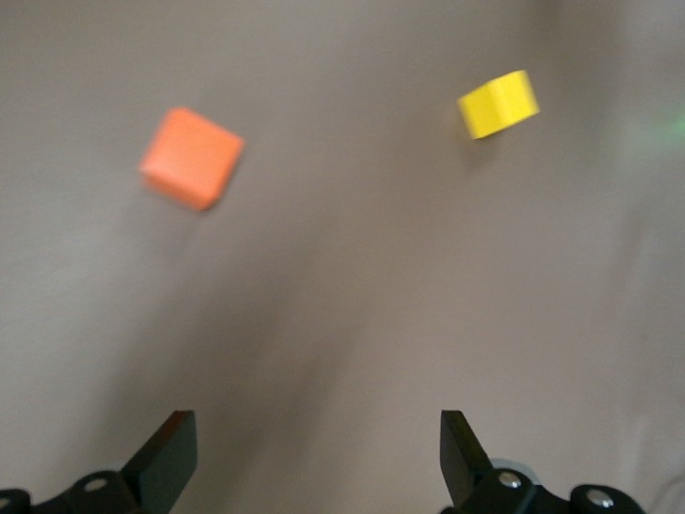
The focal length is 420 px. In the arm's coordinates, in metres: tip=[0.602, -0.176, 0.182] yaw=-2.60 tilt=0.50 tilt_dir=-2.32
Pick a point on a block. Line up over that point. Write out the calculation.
Block: at (188, 161)
Where the gripper would land: (224, 351)
Error right in the picture ≈ -0.032 m
Error up in the picture ≈ 0.138 m
Picture right, in the arm's axes = (cos(yaw), sin(yaw)) = (cos(-2.60), sin(-2.60)) = (-0.857, -0.516)
Picture up, in the arm's axes = (-sin(yaw), cos(yaw)) = (0.516, -0.857)
Move = error right × picture right + error up × picture up = -0.032 × (-0.857, -0.516) + 0.138 × (0.516, -0.857) = (0.099, -0.102) m
New position = tip + move = (0.602, -0.176) + (0.099, -0.102) = (0.701, -0.278) m
Distance to move = √(0.099² + (-0.102)²) = 0.142 m
Lined up before moving (within 0.02 m)? 0.142 ≥ 0.02, so no
